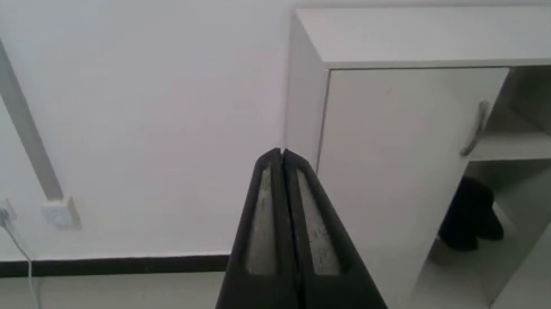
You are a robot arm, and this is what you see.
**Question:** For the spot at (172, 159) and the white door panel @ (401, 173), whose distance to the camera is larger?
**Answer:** spot at (172, 159)

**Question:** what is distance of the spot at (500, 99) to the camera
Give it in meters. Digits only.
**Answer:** 0.862

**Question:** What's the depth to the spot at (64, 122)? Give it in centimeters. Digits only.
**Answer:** 77.6

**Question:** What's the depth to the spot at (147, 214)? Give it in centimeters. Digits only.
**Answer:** 94.4

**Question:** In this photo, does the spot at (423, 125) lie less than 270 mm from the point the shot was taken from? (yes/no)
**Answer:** No

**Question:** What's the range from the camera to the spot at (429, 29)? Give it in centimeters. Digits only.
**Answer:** 59.0

